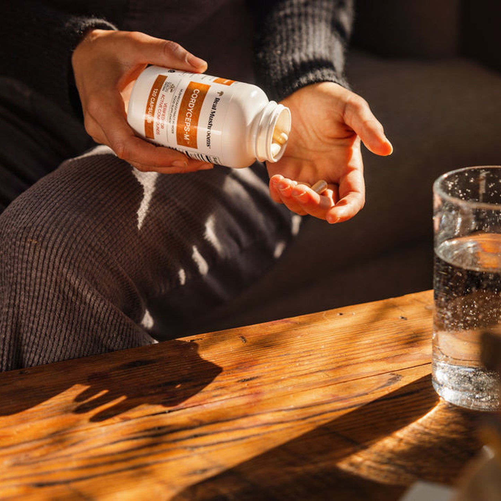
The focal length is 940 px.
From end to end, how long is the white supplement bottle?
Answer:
0.120 metres
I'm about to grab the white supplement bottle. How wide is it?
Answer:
0.061 metres
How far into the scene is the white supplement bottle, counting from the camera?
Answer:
0.685 metres
